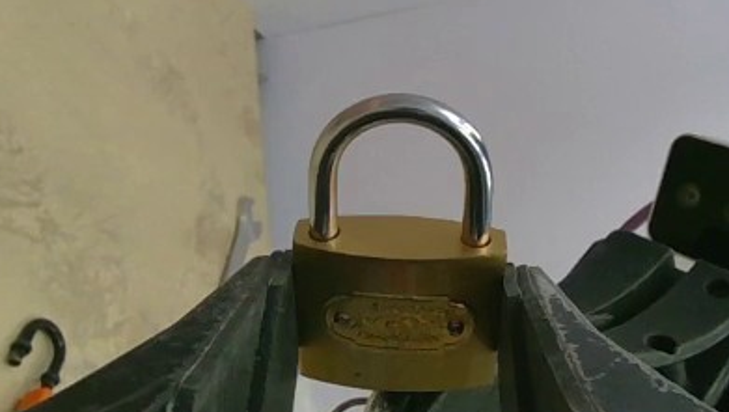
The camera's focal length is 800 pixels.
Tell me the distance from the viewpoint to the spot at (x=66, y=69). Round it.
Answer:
21 inches or so.
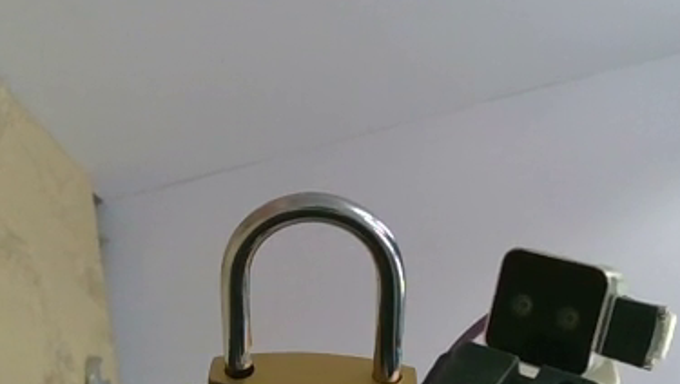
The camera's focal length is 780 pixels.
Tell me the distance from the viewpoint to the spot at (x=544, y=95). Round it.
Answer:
39 inches or so.
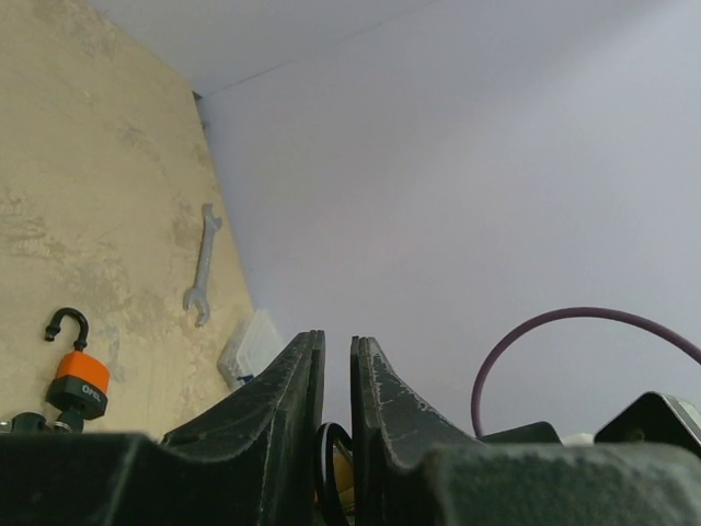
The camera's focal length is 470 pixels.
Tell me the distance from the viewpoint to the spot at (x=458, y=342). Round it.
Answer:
30 inches or so.
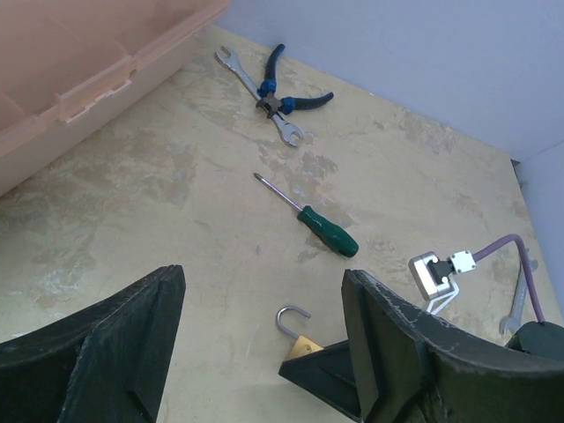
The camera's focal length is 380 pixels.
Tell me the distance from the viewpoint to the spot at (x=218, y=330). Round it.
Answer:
15 inches or so.
